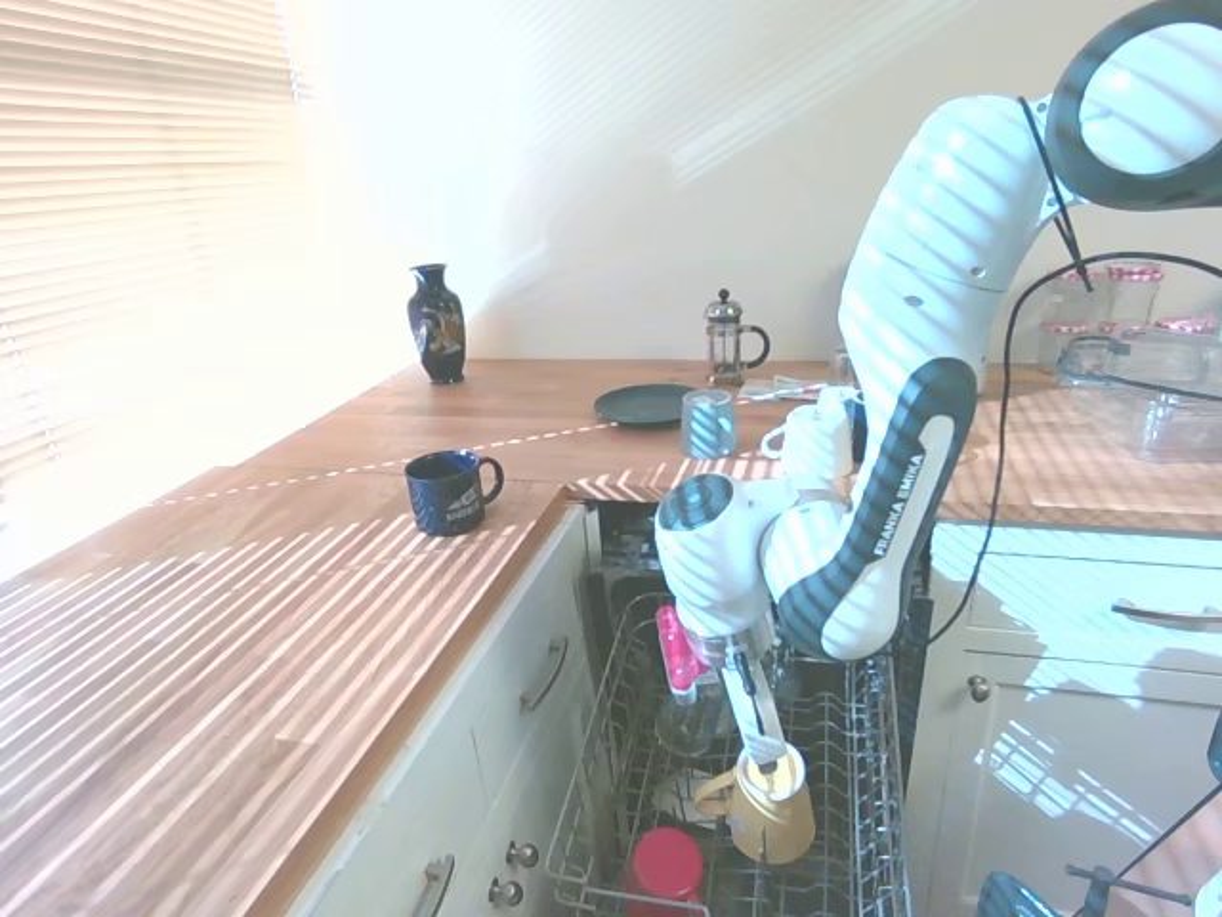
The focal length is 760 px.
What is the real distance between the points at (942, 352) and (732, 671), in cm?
35.1
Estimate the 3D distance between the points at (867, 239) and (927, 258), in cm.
5.1
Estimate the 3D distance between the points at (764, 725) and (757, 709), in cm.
2.8
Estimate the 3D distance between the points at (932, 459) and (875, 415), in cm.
5.0
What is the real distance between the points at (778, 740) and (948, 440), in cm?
32.4
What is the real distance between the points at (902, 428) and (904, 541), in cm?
9.1
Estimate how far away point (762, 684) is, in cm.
69.1
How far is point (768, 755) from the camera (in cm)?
70.0
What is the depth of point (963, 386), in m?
0.52
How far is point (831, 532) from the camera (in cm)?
61.8
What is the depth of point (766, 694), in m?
0.68
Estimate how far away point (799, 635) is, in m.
0.59
